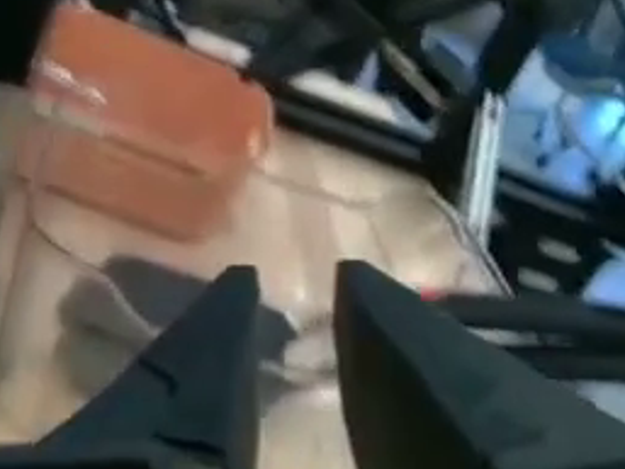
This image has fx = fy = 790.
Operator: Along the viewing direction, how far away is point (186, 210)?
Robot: Around 514 millimeters
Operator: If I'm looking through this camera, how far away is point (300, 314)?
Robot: Around 525 millimeters
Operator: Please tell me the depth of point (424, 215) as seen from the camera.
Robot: Around 746 millimeters
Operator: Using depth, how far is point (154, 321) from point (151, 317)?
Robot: Around 5 millimeters
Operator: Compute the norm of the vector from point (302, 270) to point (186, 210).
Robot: Around 102 millimeters
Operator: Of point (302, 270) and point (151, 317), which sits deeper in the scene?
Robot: Point (302, 270)
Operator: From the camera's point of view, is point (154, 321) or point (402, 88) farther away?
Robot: Point (402, 88)
